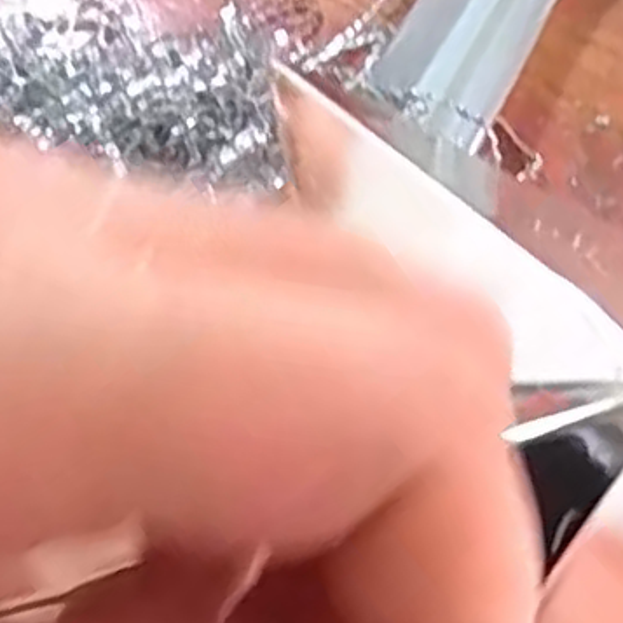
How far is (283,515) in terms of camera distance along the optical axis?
0.082 m

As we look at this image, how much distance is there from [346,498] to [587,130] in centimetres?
27.6

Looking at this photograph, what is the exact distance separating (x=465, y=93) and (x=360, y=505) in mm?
254

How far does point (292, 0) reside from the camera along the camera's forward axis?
1.255 ft

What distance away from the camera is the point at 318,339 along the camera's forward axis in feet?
0.265

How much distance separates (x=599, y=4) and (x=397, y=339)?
0.323 meters

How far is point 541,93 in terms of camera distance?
343 millimetres

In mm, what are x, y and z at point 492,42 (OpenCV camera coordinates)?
(57, -84, 332)

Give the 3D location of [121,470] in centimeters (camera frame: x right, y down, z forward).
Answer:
(-1.4, 1.2, 8.0)

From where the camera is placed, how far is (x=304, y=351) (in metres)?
0.080

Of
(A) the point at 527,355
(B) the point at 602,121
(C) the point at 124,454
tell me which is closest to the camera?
(C) the point at 124,454

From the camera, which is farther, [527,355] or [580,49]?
[580,49]

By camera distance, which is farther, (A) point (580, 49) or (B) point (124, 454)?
(A) point (580, 49)

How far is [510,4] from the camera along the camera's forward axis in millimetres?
343

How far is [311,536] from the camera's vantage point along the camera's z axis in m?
0.083

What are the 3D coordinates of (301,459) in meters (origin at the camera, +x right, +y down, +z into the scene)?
(-0.001, 0.011, 0.080)

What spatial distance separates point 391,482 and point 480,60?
0.265 metres

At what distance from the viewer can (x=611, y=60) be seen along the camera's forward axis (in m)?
0.357

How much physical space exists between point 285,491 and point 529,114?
0.908ft

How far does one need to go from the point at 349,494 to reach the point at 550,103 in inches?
11.10

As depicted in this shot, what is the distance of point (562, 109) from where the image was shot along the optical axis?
339 mm

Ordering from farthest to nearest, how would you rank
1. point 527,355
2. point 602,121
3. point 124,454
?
point 602,121 > point 527,355 > point 124,454

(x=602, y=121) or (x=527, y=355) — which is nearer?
(x=527, y=355)
